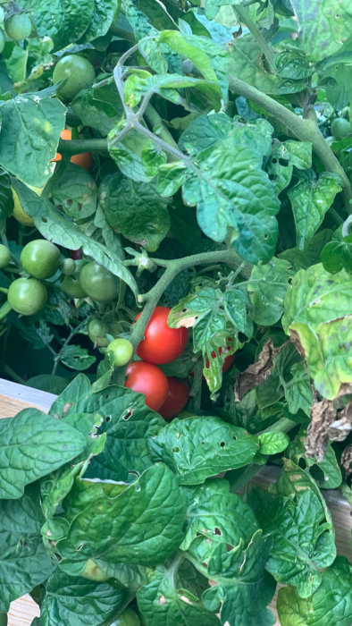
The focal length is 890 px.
<question>Length of the leaf with holes near (202, 448) (longest side)?</question>
<answer>0.055 m.</answer>
<question>What would you say the width of the truss of tomatoes near (155, 356) is?</question>
<answer>0.032 m.</answer>
<question>Can I get the width of the leaf with holes near (202, 448)?</question>
<answer>0.033 m.</answer>
<question>In the real world, how wide is the unripe green tomato near (73, 75)?</question>
<answer>0.026 m.</answer>
<question>How wide is the ripe red tomato near (161, 339) from the gripper's point of view?</question>
<answer>0.033 m.</answer>
<question>What's your best estimate of how long the truss of tomatoes near (155, 356) is?</question>
<answer>0.065 m.</answer>
<question>Find the distance between the ripe red tomato near (161, 339) and the camera.</question>
<answer>0.513 m.</answer>
